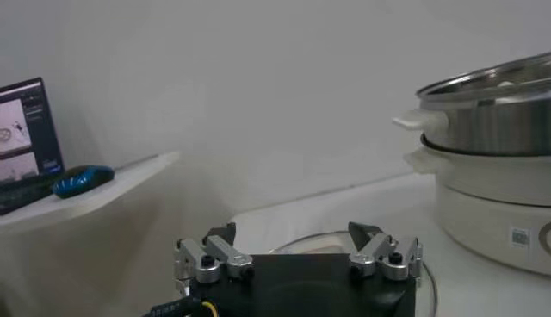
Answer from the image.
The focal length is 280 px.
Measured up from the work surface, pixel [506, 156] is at 149 mm.
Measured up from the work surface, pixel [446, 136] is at 166 mm.
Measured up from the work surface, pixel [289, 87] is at 278 mm.
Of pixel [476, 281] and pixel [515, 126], pixel [515, 126] is higher.
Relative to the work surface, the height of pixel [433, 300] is 0 mm.
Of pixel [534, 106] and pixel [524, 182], pixel [534, 106] is higher.
